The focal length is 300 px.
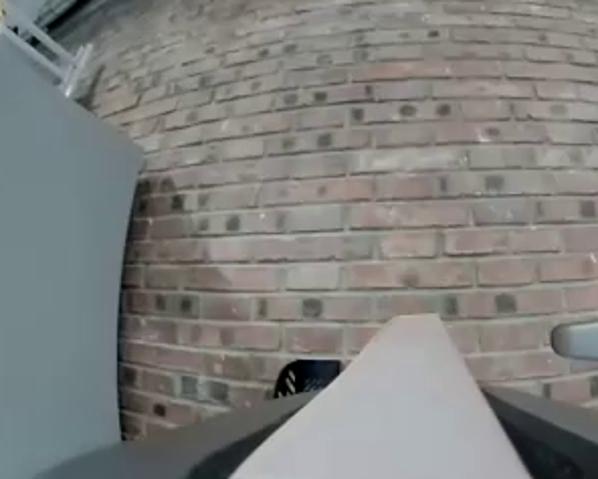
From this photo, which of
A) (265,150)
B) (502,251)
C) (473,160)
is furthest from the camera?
(265,150)

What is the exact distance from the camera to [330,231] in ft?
1.957

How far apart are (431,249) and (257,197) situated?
378 millimetres

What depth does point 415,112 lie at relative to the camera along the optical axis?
1.931 ft

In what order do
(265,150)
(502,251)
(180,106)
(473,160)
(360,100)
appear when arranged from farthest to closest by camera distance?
(180,106)
(265,150)
(360,100)
(473,160)
(502,251)

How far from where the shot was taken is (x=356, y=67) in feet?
2.181

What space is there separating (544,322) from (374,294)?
1.055ft

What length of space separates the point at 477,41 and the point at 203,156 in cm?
72.6

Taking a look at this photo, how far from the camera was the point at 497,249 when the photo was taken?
472 mm

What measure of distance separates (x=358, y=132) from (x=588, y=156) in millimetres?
504

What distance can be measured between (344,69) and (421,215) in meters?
0.408

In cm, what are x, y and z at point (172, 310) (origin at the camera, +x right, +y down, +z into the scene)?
(-28.5, 15.4, 69.0)

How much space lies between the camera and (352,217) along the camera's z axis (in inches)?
23.07

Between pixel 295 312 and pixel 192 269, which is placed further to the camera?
pixel 192 269

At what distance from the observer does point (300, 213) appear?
628 millimetres

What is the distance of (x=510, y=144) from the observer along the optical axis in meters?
0.500

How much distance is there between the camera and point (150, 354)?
691 mm

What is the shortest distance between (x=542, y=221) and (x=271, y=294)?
0.549m

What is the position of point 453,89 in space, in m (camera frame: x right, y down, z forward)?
(0.321, -0.337, 0.569)

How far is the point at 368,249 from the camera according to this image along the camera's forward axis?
22.09 inches

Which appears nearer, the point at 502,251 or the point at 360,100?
the point at 502,251

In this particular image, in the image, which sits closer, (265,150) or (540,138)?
(540,138)

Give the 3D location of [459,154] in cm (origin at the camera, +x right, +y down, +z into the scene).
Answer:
(31.1, -17.4, 53.5)
